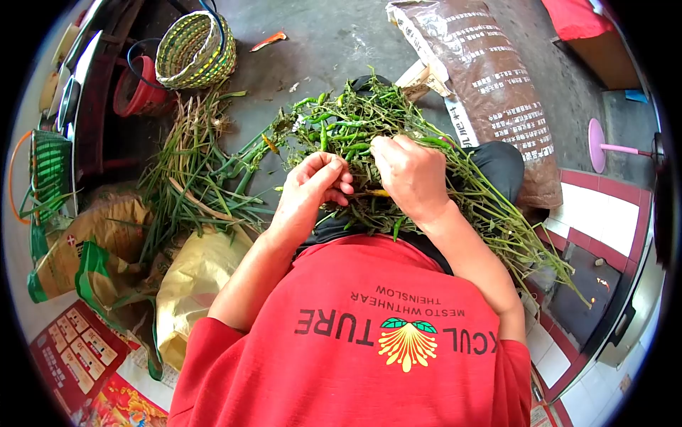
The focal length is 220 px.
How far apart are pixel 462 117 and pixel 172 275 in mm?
1037

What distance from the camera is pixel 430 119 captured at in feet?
2.313

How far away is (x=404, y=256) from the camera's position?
11.20 inches

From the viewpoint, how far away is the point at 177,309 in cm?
37.1

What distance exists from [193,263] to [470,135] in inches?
37.93

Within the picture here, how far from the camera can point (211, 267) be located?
615mm

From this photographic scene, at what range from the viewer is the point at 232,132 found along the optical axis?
73.9 cm

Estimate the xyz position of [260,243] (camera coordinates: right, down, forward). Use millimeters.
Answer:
(-94, 33, 252)

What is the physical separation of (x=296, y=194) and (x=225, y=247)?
59.2 centimetres

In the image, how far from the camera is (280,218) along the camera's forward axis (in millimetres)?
240

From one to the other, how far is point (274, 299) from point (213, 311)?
160 millimetres

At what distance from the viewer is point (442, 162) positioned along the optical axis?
0.735ft

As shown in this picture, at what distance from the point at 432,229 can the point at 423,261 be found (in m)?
0.078

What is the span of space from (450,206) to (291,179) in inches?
7.58

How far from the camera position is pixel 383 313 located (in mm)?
190

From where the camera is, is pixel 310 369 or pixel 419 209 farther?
pixel 419 209

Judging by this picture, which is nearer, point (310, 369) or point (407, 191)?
point (310, 369)

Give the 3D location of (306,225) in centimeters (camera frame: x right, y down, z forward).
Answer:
(-3.7, 1.0, 24.9)

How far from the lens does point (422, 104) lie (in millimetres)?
695

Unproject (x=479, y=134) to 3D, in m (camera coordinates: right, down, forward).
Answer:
(0.420, -0.242, 0.517)

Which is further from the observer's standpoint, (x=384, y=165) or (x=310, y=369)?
(x=384, y=165)
